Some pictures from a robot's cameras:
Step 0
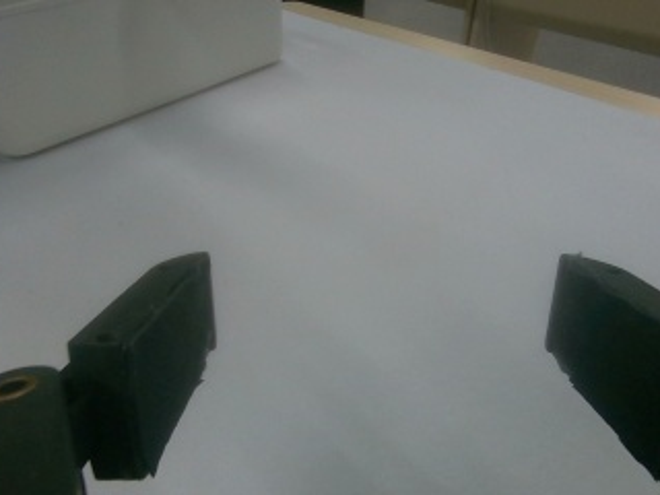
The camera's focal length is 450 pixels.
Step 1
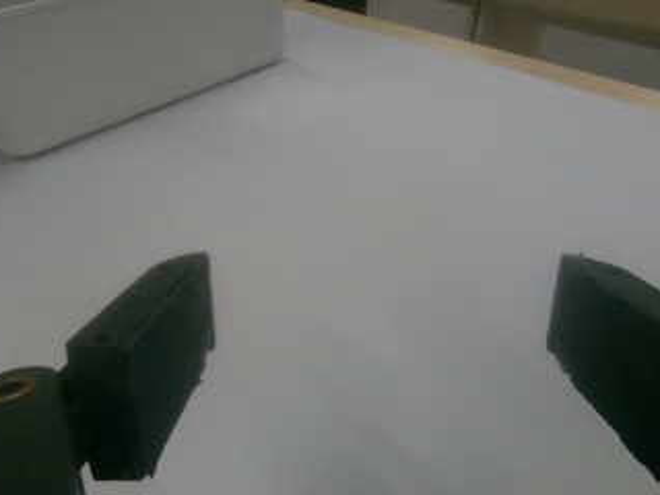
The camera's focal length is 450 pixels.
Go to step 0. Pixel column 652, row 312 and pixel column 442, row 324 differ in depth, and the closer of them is pixel column 652, row 312.
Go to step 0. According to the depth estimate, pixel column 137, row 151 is 0.327 metres from the camera.
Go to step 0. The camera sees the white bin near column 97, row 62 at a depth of 0.319 metres.
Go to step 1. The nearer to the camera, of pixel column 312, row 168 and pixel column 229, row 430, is pixel column 229, row 430.
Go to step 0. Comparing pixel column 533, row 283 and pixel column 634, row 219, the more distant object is pixel column 634, row 219.
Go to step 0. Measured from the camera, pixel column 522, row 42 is 2.009 metres away.
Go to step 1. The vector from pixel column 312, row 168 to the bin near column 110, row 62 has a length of 0.168 metres.
